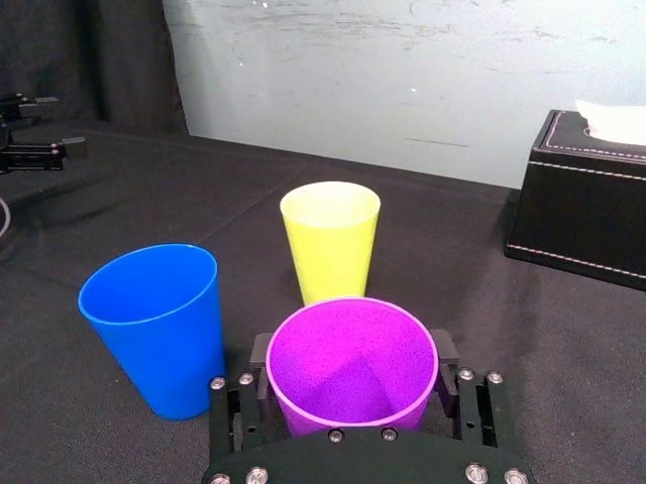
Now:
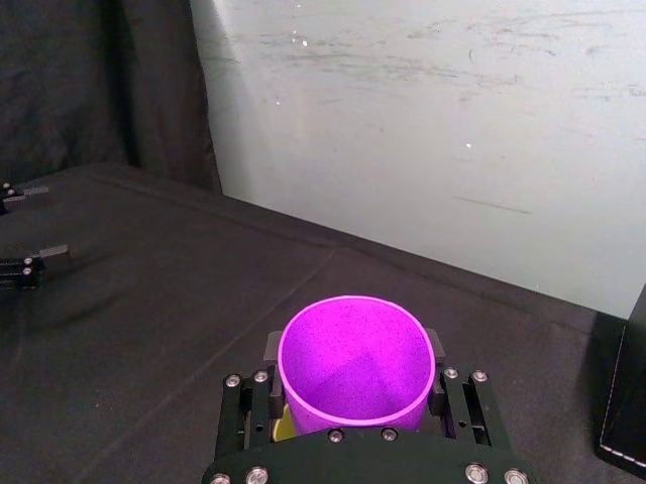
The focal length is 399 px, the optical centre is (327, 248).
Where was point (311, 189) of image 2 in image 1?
[275, 145]
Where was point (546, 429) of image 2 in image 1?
[472, 247]
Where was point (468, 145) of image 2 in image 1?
[413, 90]
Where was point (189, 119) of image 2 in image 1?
[157, 79]
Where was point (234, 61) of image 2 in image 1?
[197, 25]
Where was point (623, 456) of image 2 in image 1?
[521, 248]
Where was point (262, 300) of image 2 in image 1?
[248, 197]
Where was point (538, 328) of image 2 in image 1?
[468, 198]
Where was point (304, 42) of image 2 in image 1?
[264, 4]
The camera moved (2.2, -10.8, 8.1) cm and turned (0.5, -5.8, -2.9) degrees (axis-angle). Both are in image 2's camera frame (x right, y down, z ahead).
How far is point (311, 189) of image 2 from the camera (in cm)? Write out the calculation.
Same point in image 1: (275, 145)
Lens distortion: small
Corrected for the turn = (275, 145) rotated by (-0.5, 5.8, 2.9) degrees = (321, 148)
Parallax in y = 148 − 189 = -41 px
Pixels from centre = 148 − 248 = -100 px
Depth = (focal length × move down − pixels from centre × move ahead) / parallax = (399 × (-10.8) − (-100) × 8.1) / (-41) = (-4309.2 − (-810)) / (-41) = -3499.2 / (-41) = 85.3 cm
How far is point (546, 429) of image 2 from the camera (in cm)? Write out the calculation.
Same point in image 1: (472, 247)
Lens distortion: small
Corrected for the turn = (472, 247) rotated by (-0.5, 5.8, 2.9) degrees = (519, 259)
Parallax in y = 259 − 429 = -170 px
Pixels from centre = 259 − 248 = 11 px
Depth = (focal length × move down − pixels from centre × move ahead) / parallax = (399 × (-10.8) − 11 × 8.1) / (-170) = (-4309.2 − 89.1) / (-170) = -4398.3 / (-170) = 25.9 cm
